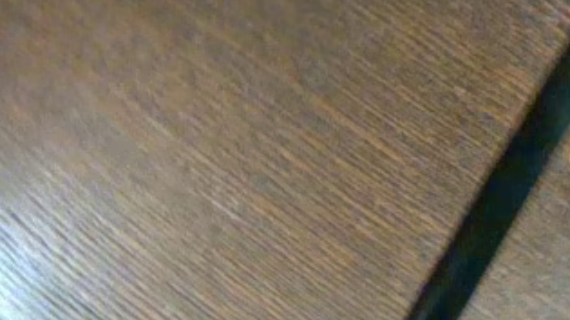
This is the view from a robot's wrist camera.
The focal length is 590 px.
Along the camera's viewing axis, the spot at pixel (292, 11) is 0.147 m out.
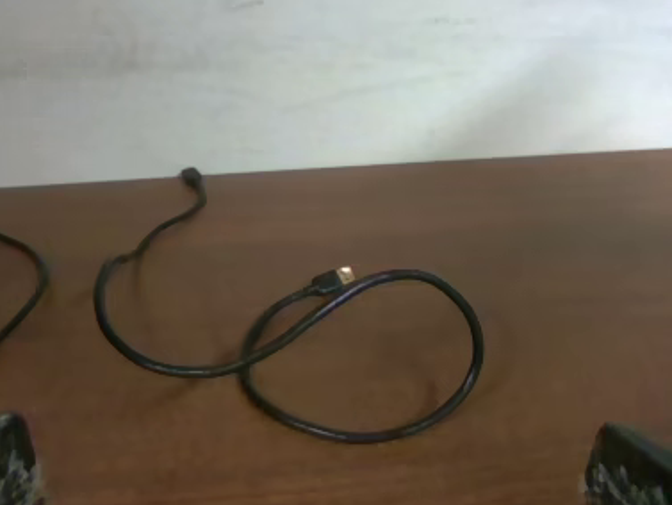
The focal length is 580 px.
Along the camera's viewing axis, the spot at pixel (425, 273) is 0.432 m out.
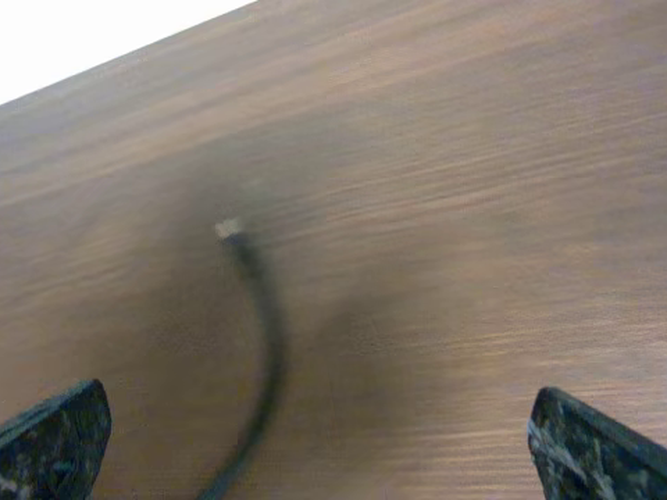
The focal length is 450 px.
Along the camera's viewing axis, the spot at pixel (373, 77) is 0.292 m out.
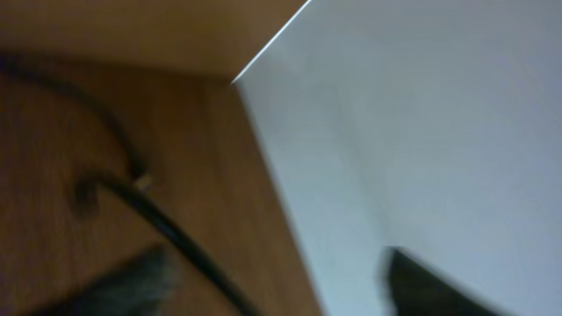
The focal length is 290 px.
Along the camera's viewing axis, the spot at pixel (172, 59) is 0.362 m out.
